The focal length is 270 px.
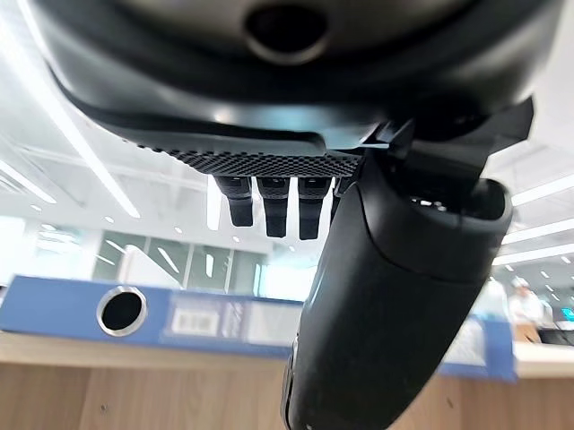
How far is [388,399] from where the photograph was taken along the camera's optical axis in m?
0.066

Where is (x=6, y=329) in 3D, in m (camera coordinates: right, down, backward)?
(-0.182, 0.064, -0.163)

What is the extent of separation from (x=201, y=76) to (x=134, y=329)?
176mm

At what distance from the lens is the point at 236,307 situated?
0.589 feet

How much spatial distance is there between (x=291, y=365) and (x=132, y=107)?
0.259 feet

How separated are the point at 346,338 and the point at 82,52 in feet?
0.243

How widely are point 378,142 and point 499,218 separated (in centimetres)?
2.8

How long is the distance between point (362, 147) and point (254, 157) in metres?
0.031

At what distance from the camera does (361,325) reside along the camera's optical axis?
0.062 m

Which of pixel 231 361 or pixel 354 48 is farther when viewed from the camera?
pixel 231 361

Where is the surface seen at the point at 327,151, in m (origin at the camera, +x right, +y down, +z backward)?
(0.008, -0.021, -0.076)

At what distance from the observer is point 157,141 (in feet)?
0.198

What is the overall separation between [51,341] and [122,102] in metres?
0.193

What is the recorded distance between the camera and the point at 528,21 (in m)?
0.038

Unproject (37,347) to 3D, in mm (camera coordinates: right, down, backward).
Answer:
(-163, 75, -164)

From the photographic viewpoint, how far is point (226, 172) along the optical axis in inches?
3.83

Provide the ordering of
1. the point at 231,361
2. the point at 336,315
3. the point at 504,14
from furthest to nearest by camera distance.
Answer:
the point at 231,361
the point at 336,315
the point at 504,14

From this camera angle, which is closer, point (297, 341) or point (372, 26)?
point (372, 26)

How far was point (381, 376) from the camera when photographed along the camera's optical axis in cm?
6.4

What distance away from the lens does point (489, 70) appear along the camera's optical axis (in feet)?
0.142

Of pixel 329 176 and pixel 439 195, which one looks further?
pixel 329 176

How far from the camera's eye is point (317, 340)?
0.068 metres

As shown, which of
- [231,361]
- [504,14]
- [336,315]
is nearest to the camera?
[504,14]
